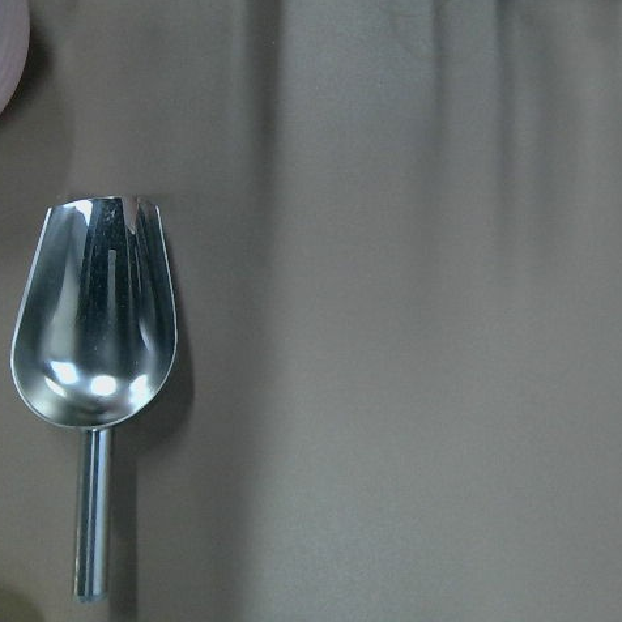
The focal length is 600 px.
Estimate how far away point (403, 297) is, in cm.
39.3
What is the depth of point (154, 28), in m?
0.399
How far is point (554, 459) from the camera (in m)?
0.390
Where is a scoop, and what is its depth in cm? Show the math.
Pixel: (94, 340)
Endpoints: (13, 376), (141, 408)
Size in the image = √((141 - 13)² + (408 - 376)²) = 132 px
True size ≈ 7.6 cm
Distance = focal length × true size / size in the image = 600 × 7.6 / 132 = 34.5 cm
